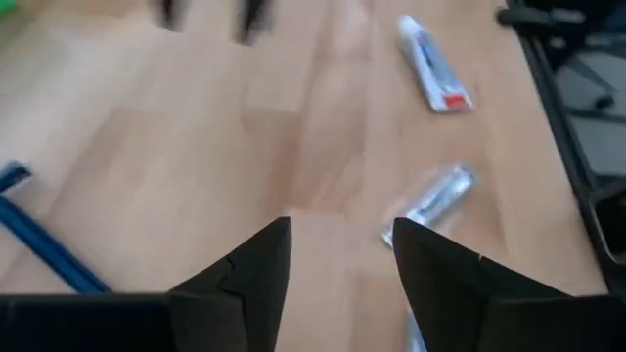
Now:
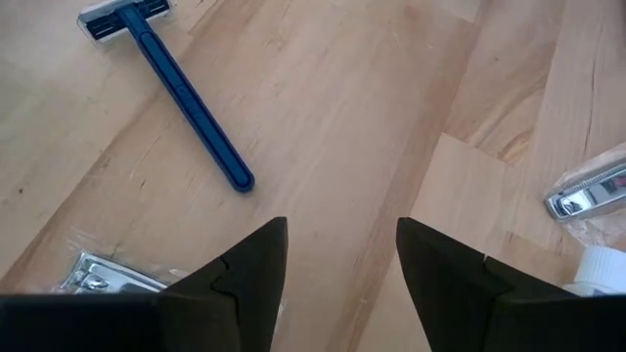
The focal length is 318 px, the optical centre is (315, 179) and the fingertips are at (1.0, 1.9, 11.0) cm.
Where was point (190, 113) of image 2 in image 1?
[51, 261]
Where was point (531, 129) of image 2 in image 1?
[360, 182]
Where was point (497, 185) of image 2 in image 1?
[340, 236]
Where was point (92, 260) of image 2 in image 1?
out of view
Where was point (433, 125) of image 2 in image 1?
[278, 202]
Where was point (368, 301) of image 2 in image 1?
out of view
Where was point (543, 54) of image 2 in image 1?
[359, 118]
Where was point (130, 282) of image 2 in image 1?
out of view
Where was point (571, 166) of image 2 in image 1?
[395, 202]
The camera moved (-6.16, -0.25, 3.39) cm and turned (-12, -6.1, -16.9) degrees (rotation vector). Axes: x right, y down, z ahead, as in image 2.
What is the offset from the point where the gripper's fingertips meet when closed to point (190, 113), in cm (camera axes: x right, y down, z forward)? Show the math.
In image 1: (51, 261)
Lens distortion: small
Without the rotation = (51, 261) rotated by (12, 6.1, 16.9) degrees = (103, 122)
Parallax in x = 103 − 190 = -87 px
Pixels from centre = 103 − 315 = -212 px
Depth = (focal length × move right − pixels from centre × move ahead) / parallax = (318 × (-6.16) − (-212) × 3.39) / (-87) = (-1958.88 − (-718.68)) / (-87) = -1240.2 / (-87) = 14.3 cm
Right of the camera = (x − centre x) × depth / focal length = (190 − 315) × 14.3 / 318 = -5.6 cm
Down from the camera = (y − centre y) × depth / focal length = (113 − 179) × 14.3 / 318 = -3.0 cm
From the fingertips = (right, down, depth) − fingertips = (-5.6, -3.0, 14.3) − (1.0, 1.9, 11.0) = (-6.6, -4.9, 3.3) cm
Between the fingers? no
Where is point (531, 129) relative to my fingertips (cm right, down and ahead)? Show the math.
In image 1: (360, 182)
Lens distortion: small
Without the rotation = (360, 182) rotated by (12, 6.1, 16.9) degrees = (403, 134)
Parallax in x = 403 − 531 = -128 px
Pixels from centre = 403 − 315 = 88 px
Depth = (focal length × move right − pixels from centre × move ahead) / parallax = (318 × (-6.16) − 88 × 3.39) / (-128) = (-1958.88 − 298.32) / (-128) = -2257.2 / (-128) = 17.6 cm
Right of the camera ≈ 12.1 cm
Down from the camera ≈ -2.8 cm
From the fingertips = (right, down, depth) − fingertips = (12.1, -2.8, 17.6) − (1.0, 1.9, 11.0) = (11.1, -4.7, 6.6) cm
Between the fingers? no
